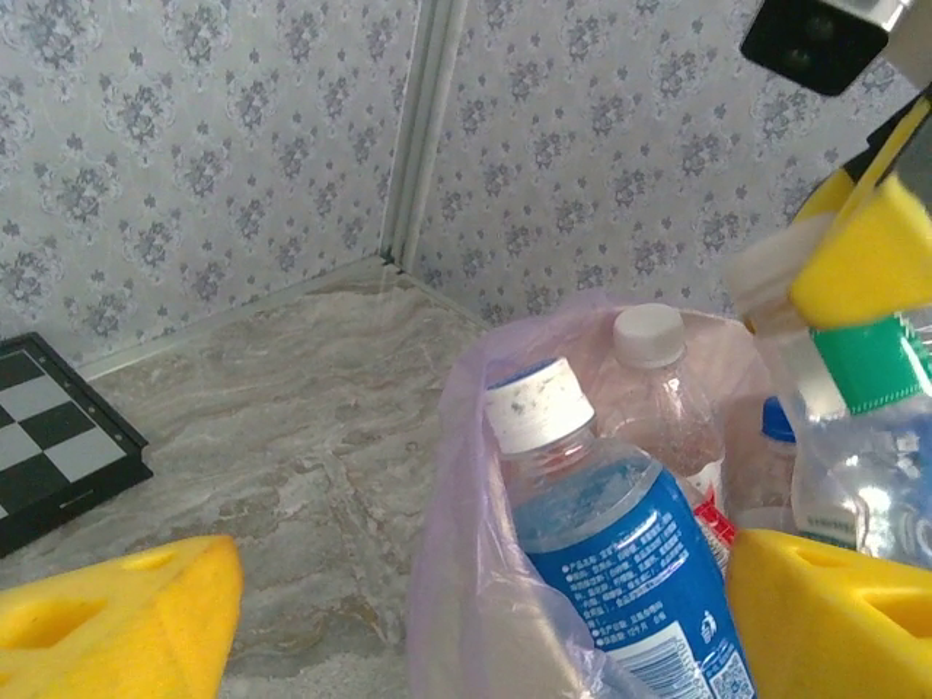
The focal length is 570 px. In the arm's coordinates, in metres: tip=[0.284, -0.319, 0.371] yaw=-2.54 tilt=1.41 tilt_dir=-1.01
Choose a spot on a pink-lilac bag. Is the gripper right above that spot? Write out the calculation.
Pink-lilac bag: at (492, 634)
Spot straight below the gripper: below the picture
Offset right in the picture ≈ 0.018 m
Offset up in the picture ≈ 0.021 m
Picture right, in the arm's axes = (cos(yaw), sin(yaw)) = (cos(-2.54), sin(-2.54)) = (-0.824, -0.566)
Picture up, in the arm's axes = (-sin(yaw), cos(yaw)) = (0.566, -0.824)
Move = offset right · picture right + offset up · picture up = 0.018 · (-0.824, -0.566) + 0.021 · (0.566, -0.824) = (-0.003, -0.027) m
New position = tip + move = (0.284, -0.319) + (-0.003, -0.027) = (0.281, -0.346) m
Distance to move = √((-0.003)² + (-0.027)²) = 0.027 m
Lined up (within 0.02 m)? 0.027 ≥ 0.02, so no
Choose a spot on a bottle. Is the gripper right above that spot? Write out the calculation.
Bottle: at (667, 421)
Spot straight below the gripper: below the picture
Offset right in the picture ≈ 0.113 m
Offset up in the picture ≈ 0.149 m
Picture right, in the arm's axes = (cos(yaw), sin(yaw)) = (cos(-2.54), sin(-2.54)) = (-0.824, -0.566)
Picture up, in the arm's axes = (-sin(yaw), cos(yaw)) = (0.566, -0.824)
Move = offset right · picture right + offset up · picture up = 0.113 · (-0.824, -0.566) + 0.149 · (0.566, -0.824) = (-0.009, -0.187) m
New position = tip + move = (0.284, -0.319) + (-0.009, -0.187) = (0.275, -0.506) m
Distance to move = √((-0.009)² + (-0.187)²) = 0.187 m
Lined up (within 0.02 m)? 0.187 ≥ 0.02, so no
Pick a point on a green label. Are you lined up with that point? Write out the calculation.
Green label: at (878, 363)
Spot straight below the gripper: below the picture
Offset right in the picture ≈ 0.110 m
Offset up in the picture ≈ 0.070 m
Picture right, in the arm's axes = (cos(yaw), sin(yaw)) = (cos(-2.54), sin(-2.54)) = (-0.824, -0.566)
Picture up, in the arm's axes = (-sin(yaw), cos(yaw)) = (0.566, -0.824)
Move = offset right · picture right + offset up · picture up = 0.110 · (-0.824, -0.566) + 0.070 · (0.566, -0.824) = (-0.051, -0.120) m
New position = tip + move = (0.284, -0.319) + (-0.051, -0.120) = (0.233, -0.439) m
Distance to move = √((-0.051)² + (-0.120)²) = 0.130 m
Lined up (within 0.02 m)? 0.130 ≥ 0.02, so no
